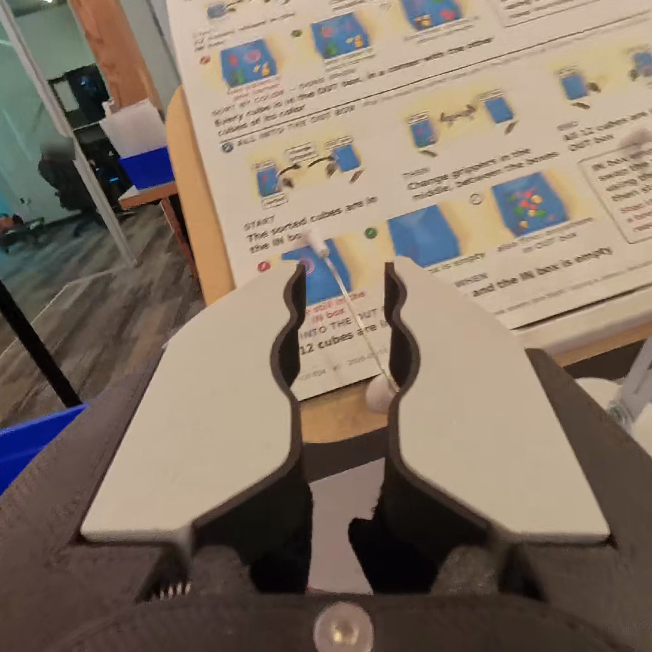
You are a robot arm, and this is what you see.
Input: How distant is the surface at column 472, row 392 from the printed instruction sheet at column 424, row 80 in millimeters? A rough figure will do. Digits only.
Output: 240
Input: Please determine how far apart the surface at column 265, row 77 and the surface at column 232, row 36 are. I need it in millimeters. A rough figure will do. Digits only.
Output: 42
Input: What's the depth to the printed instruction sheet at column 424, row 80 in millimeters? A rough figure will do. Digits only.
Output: 265
